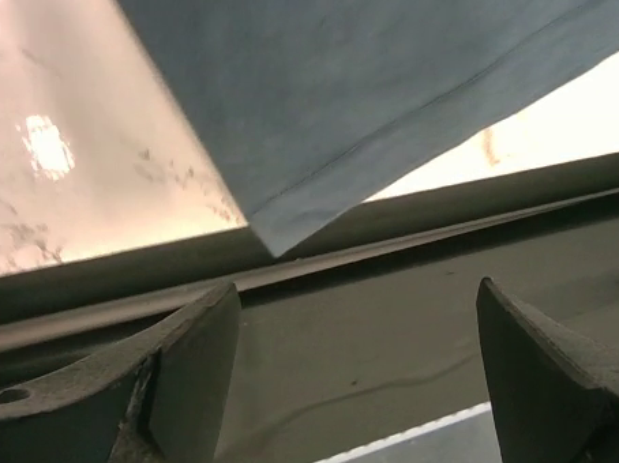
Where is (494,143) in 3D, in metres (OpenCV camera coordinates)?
(0.072, -0.034, 0.201)

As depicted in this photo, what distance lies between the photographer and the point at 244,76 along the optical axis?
0.520ft

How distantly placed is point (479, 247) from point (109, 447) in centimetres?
18.8

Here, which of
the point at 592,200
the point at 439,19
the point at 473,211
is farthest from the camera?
the point at 592,200

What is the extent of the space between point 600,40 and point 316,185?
4.70 inches

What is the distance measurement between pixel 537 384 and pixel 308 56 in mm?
112

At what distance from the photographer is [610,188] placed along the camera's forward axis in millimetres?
240

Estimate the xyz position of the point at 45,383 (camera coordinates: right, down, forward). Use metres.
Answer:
(-0.041, 0.024, 0.086)

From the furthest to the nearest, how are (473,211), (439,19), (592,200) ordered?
(592,200) → (473,211) → (439,19)

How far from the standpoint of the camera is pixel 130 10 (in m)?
0.140

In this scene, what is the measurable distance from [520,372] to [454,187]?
11.4 cm

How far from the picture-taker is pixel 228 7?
0.479 feet

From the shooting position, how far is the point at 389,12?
160mm

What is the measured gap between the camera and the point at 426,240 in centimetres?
22.0

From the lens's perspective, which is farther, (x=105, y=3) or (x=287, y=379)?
(x=287, y=379)

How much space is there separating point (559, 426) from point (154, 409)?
0.068 meters

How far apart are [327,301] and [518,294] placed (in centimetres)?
10.2

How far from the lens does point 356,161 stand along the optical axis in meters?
0.187

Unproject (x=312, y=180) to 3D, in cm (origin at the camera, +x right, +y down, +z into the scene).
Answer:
(0.2, -1.8, 18.6)

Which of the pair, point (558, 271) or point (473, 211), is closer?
point (473, 211)

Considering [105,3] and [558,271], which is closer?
[105,3]

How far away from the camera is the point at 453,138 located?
7.62 inches

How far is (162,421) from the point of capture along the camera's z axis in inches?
3.84
